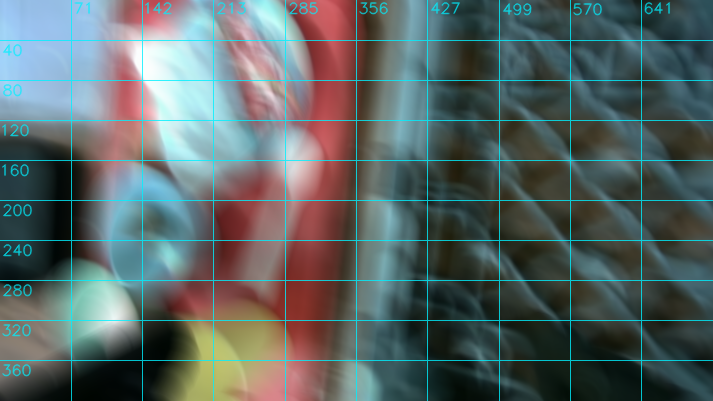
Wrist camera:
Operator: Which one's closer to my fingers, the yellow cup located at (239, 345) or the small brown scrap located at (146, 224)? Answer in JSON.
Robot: {"value": "yellow cup"}
